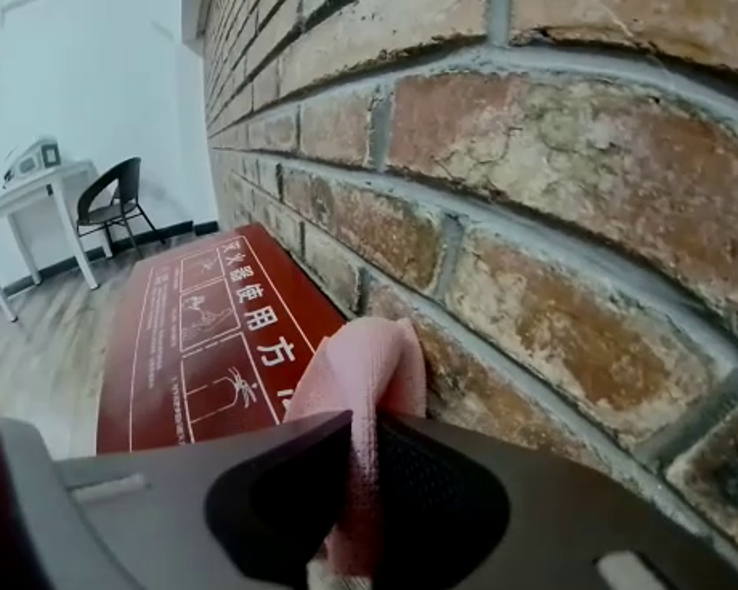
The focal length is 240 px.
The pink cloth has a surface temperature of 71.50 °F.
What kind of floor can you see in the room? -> The floor is a greyish, wood-look floor.
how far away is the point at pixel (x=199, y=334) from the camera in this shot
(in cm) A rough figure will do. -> 16cm
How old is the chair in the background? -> I can't tell from the photo.
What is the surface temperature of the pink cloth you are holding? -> The pink cloth's surface temperature is 71.50 °F.
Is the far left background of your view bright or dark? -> Bright
